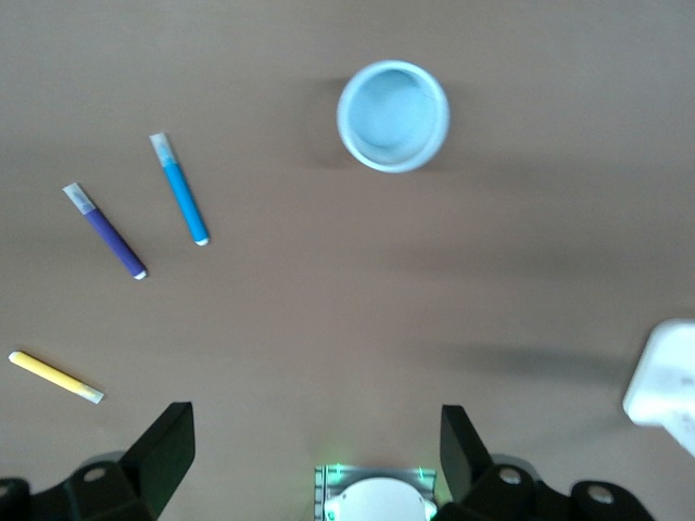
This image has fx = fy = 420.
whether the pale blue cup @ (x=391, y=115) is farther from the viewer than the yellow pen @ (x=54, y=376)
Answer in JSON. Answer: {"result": false}
